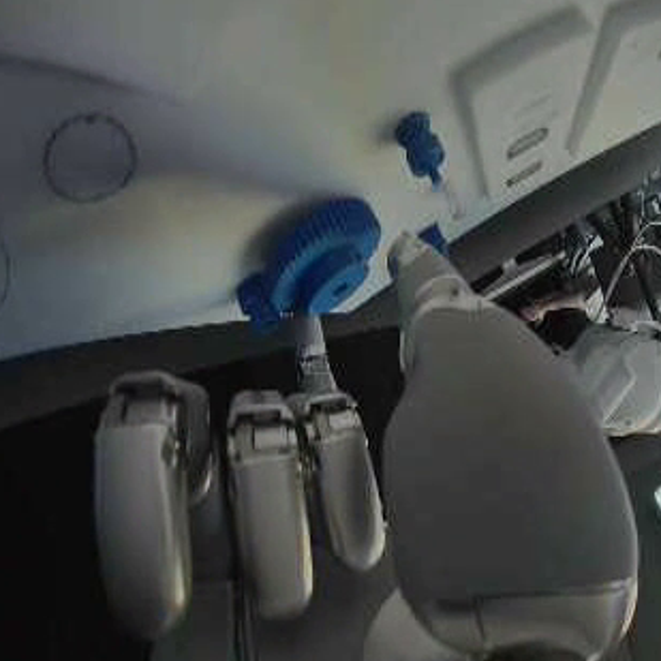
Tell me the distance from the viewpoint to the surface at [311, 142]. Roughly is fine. approx. 9 centimeters
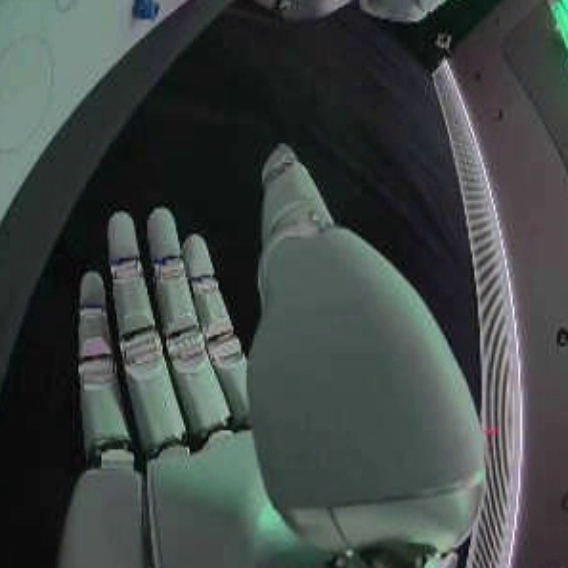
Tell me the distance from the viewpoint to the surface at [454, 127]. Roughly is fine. approx. 167 centimeters
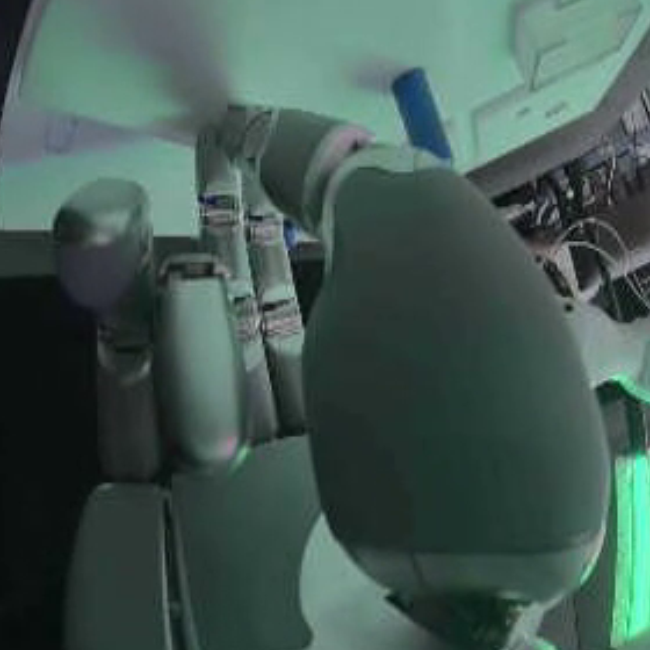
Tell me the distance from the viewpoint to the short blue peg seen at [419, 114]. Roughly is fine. approx. 11 centimeters
